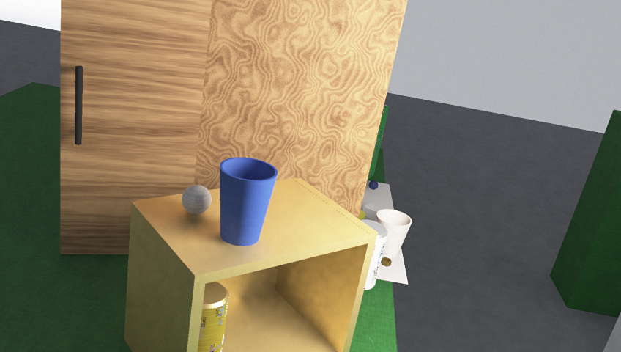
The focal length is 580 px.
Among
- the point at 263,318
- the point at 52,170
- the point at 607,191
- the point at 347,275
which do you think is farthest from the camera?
the point at 607,191

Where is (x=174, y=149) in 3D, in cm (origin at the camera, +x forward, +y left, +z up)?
(102.5, 23.8, 4.7)

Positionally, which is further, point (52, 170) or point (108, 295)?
point (52, 170)

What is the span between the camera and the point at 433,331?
2.298 metres

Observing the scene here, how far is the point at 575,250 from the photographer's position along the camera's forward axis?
2.641 meters

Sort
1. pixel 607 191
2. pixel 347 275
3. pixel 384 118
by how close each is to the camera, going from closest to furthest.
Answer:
1. pixel 347 275
2. pixel 384 118
3. pixel 607 191

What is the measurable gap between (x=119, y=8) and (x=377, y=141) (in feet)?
2.795

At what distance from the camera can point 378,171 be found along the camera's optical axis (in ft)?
5.583

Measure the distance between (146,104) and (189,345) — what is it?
44.5cm

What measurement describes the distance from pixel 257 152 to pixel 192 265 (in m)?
0.415

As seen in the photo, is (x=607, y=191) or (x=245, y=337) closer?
(x=245, y=337)

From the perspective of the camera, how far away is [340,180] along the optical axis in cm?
110.7

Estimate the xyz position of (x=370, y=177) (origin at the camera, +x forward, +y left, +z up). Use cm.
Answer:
(164.0, -16.8, -0.5)

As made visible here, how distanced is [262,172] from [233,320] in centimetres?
31.0

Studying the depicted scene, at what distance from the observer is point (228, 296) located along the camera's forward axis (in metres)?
0.799

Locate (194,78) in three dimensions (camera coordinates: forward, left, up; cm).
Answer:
(98.3, 19.5, 16.3)

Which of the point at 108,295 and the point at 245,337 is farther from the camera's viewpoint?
the point at 108,295

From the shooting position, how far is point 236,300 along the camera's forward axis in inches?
39.12

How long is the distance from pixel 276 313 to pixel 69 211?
403 mm

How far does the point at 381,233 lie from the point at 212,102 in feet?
1.267

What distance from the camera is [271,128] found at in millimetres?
1049

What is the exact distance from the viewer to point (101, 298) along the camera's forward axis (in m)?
0.962

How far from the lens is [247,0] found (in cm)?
95.4
